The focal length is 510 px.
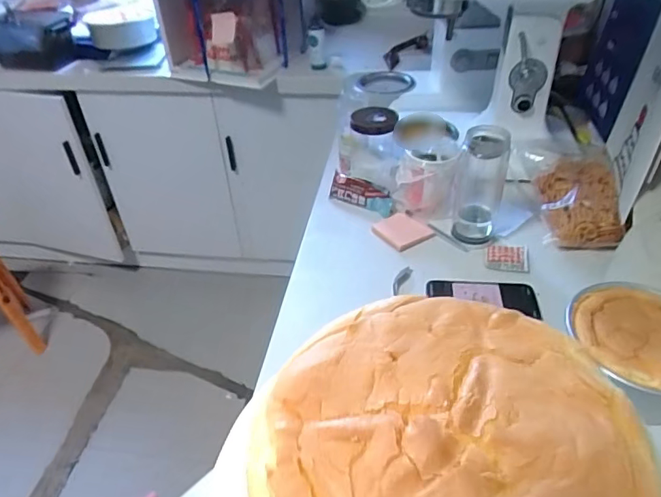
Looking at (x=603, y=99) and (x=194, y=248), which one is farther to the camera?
(x=194, y=248)

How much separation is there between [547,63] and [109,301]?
1870mm

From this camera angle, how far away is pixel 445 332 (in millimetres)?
280

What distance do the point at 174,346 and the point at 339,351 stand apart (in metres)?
2.04

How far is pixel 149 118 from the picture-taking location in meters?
1.59

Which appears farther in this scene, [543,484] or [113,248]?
[113,248]

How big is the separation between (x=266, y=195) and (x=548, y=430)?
1554 mm

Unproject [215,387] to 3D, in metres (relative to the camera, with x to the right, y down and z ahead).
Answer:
(-0.352, 0.424, 1.548)

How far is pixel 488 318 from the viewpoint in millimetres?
289

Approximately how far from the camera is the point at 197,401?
1.51m

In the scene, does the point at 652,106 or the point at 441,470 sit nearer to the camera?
the point at 441,470

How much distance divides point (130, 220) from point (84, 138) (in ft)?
1.10

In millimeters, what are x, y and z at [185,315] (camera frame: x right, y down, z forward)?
(-606, 279, 2116)

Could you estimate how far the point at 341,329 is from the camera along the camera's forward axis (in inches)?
11.38

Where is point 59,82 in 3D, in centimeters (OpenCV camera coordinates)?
(-83.0, -50.9, 155.2)

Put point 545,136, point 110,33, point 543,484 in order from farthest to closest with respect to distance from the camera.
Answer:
point 110,33 > point 545,136 > point 543,484

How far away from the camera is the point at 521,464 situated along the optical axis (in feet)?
0.71

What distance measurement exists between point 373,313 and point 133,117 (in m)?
1.52

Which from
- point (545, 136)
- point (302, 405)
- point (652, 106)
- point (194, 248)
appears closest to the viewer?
point (302, 405)

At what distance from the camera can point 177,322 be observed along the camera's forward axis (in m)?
2.13

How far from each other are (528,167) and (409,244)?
0.939 feet

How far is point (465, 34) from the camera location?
3.656ft

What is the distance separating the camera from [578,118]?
1.12 m
